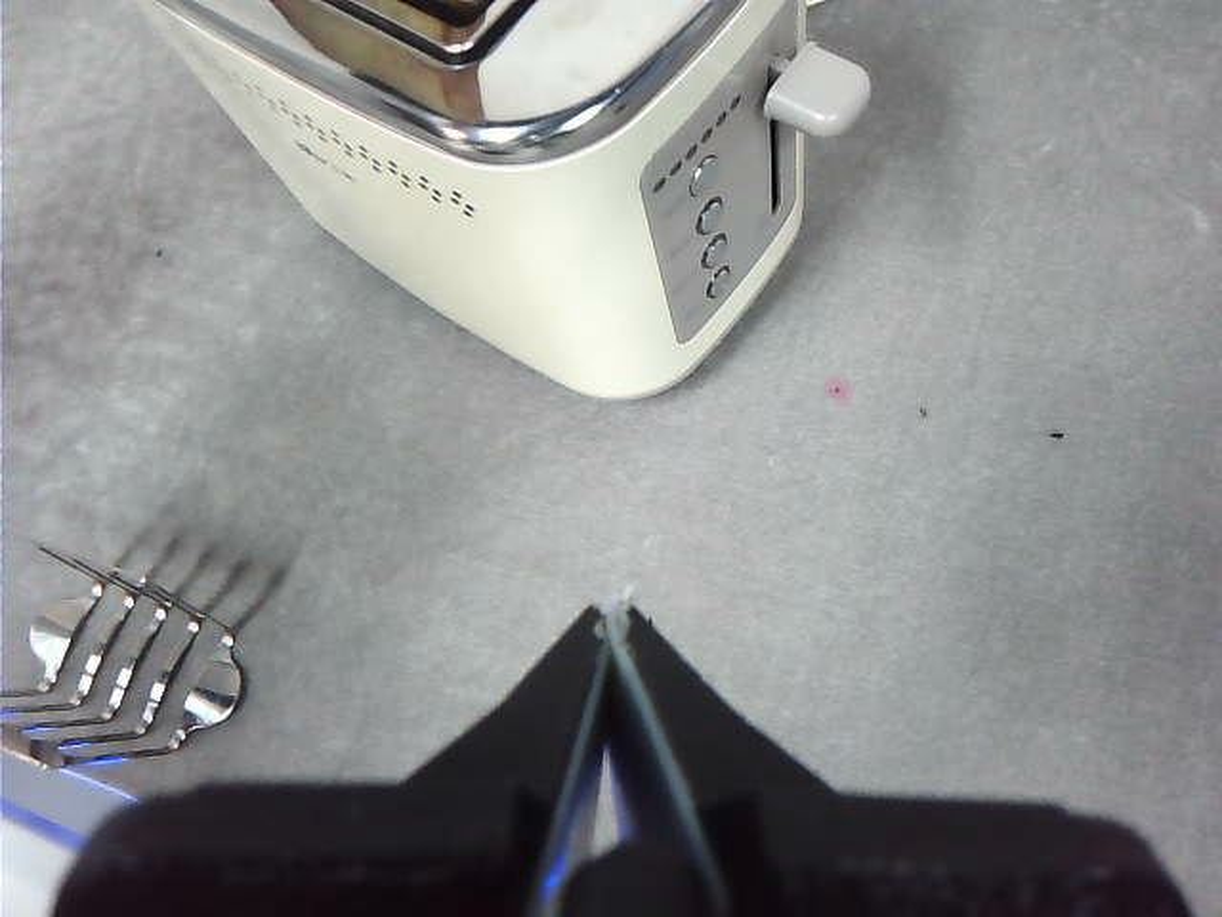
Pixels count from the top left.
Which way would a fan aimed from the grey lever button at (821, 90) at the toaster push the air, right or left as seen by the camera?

left

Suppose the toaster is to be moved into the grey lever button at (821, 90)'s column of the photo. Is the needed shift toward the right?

yes

